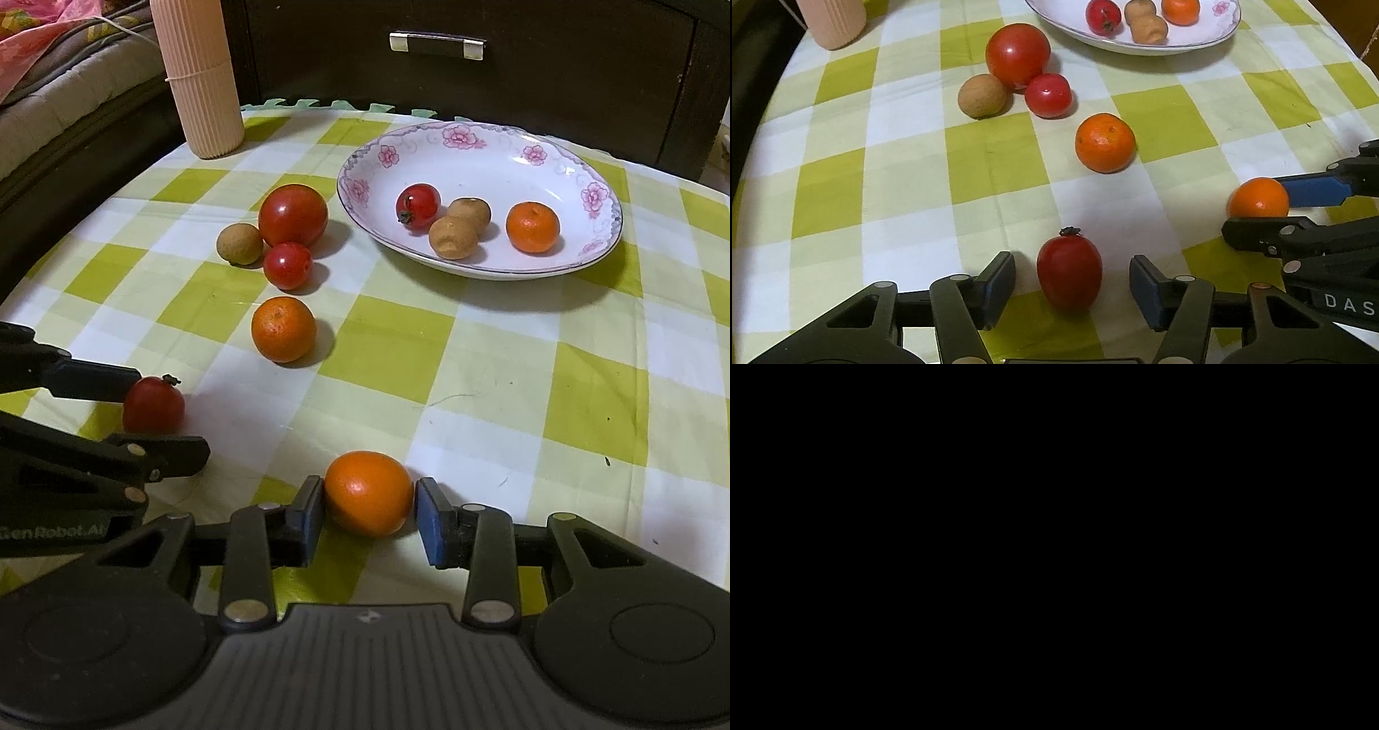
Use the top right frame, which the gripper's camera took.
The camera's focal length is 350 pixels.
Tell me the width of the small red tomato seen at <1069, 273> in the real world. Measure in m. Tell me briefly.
The true width of the small red tomato seen at <1069, 273> is 0.030 m.
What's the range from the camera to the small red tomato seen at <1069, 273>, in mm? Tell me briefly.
The z-distance from the camera to the small red tomato seen at <1069, 273> is 140 mm.
